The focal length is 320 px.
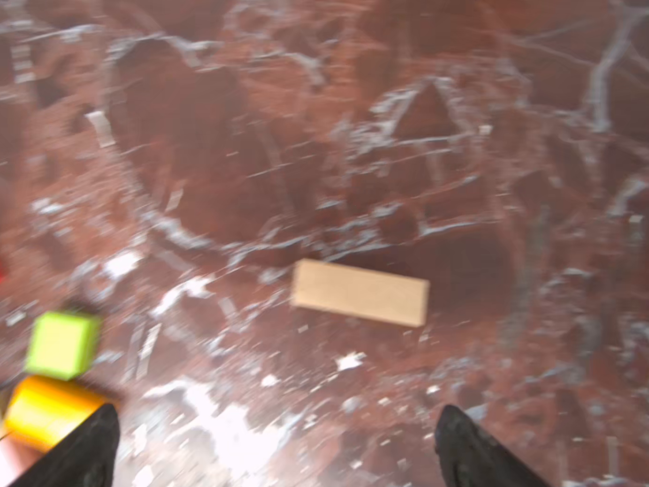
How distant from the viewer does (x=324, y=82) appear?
219mm

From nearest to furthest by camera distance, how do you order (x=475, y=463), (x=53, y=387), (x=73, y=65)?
(x=475, y=463)
(x=53, y=387)
(x=73, y=65)

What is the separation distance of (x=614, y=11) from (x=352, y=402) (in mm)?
296

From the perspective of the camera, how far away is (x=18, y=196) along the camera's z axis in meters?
0.189

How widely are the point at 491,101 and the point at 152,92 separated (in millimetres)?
230

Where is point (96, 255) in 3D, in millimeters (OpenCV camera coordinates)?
(-152, 8, 191)

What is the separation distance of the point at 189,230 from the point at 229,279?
0.133 ft

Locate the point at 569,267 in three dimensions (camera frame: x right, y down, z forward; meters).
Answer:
(0.147, 0.014, 0.223)

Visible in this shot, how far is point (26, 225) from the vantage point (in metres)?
0.187

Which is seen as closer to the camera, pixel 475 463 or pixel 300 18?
pixel 475 463

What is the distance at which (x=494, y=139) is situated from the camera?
0.227 m

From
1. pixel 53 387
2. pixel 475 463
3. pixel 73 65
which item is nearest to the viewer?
pixel 475 463

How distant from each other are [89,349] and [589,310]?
0.309 metres

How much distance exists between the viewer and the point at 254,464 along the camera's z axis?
7.51 inches

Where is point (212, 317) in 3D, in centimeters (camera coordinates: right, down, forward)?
(-7.3, 4.4, 19.6)

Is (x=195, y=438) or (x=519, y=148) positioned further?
(x=519, y=148)

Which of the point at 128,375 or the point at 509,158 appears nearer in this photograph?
the point at 128,375

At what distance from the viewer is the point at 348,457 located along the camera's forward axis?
0.197m

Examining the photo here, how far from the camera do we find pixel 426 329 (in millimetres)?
209

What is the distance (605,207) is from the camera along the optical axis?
0.230m

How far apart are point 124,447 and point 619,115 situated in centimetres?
37.2

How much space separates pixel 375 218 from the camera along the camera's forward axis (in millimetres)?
213

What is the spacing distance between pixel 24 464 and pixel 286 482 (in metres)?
0.159
